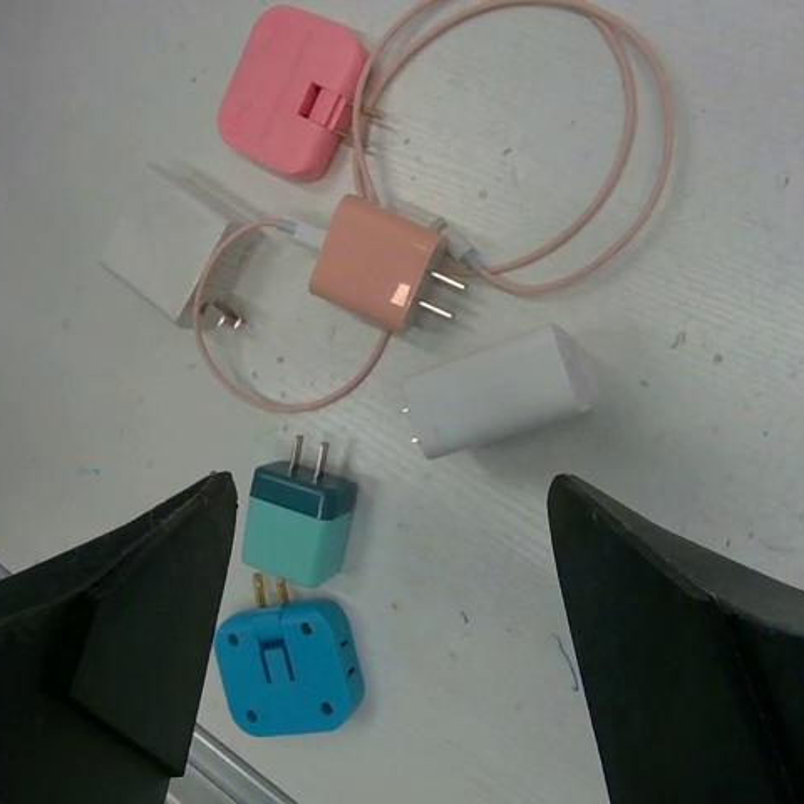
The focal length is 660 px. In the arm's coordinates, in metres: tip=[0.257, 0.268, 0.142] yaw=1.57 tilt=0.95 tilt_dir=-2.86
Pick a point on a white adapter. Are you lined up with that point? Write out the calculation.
White adapter: pixel (501, 392)
Going straight down, the gripper lands at: (510, 461)
Error right in the image ≈ 0.008 m
Error up in the image ≈ 0.026 m
Image right, in the arm's axes = (cos(yaw), sin(yaw)) = (cos(1.57), sin(1.57)) = (0.001, 1.000)
Image up, in the arm's axes = (-sin(yaw), cos(yaw)) = (-1.000, 0.001)
Move = error right * image right + error up * image up = 0.008 * (0.001, 1.000) + 0.026 * (-1.000, 0.001) = (-0.026, 0.008) m
New position = tip + move = (0.257, 0.268) + (-0.026, 0.008) = (0.231, 0.276) m
Length of the move = sqrt((-0.026)^2 + 0.008^2) = 0.027 m
Lined up (within 0.02 m)? 0.027 >= 0.02, so no
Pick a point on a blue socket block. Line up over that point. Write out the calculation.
Blue socket block: pixel (288, 662)
Going straight down, the gripper lands at: (510, 461)
Error right in the image ≈ -0.098 m
Error up in the image ≈ -0.091 m
Image right, in the arm's axes = (cos(yaw), sin(yaw)) = (cos(1.57), sin(1.57)) = (0.001, 1.000)
Image up, in the arm's axes = (-sin(yaw), cos(yaw)) = (-1.000, 0.001)
Move = error right * image right + error up * image up = -0.098 * (0.001, 1.000) + (-0.091) * (-1.000, 0.001) = (0.091, -0.098) m
New position = tip + move = (0.257, 0.268) + (0.091, -0.098) = (0.348, 0.170) m
Length of the move = sqrt(0.091^2 + (-0.098)^2) = 0.134 m
Already lined up (within 0.02 m)? 0.134 >= 0.02, so no
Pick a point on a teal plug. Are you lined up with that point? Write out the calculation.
Teal plug: pixel (300, 515)
Going straight down, the gripper lands at: (510, 461)
Error right in the image ≈ -0.083 m
Error up in the image ≈ -0.022 m
Image right, in the arm's axes = (cos(yaw), sin(yaw)) = (cos(1.57), sin(1.57)) = (0.001, 1.000)
Image up, in the arm's axes = (-sin(yaw), cos(yaw)) = (-1.000, 0.001)
Move = error right * image right + error up * image up = -0.083 * (0.001, 1.000) + (-0.022) * (-1.000, 0.001) = (0.022, -0.083) m
New position = tip + move = (0.257, 0.268) + (0.022, -0.083) = (0.279, 0.185) m
Length of the move = sqrt(0.022^2 + (-0.083)^2) = 0.086 m
Lined up (within 0.02 m)? 0.086 >= 0.02, so no
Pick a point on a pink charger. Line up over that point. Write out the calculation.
Pink charger: pixel (285, 109)
Going straight down, the gripper lands at: (510, 461)
Error right in the image ≈ -0.091 m
Error up in the image ≈ 0.151 m
Image right, in the arm's axes = (cos(yaw), sin(yaw)) = (cos(1.57), sin(1.57)) = (0.001, 1.000)
Image up, in the arm's axes = (-sin(yaw), cos(yaw)) = (-1.000, 0.001)
Move = error right * image right + error up * image up = -0.091 * (0.001, 1.000) + 0.151 * (-1.000, 0.001) = (-0.151, -0.091) m
New position = tip + move = (0.257, 0.268) + (-0.151, -0.091) = (0.106, 0.177) m
Length of the move = sqrt((-0.151)^2 + (-0.091)^2) = 0.176 m
Already lined up (within 0.02 m)? 0.176 >= 0.02, so no
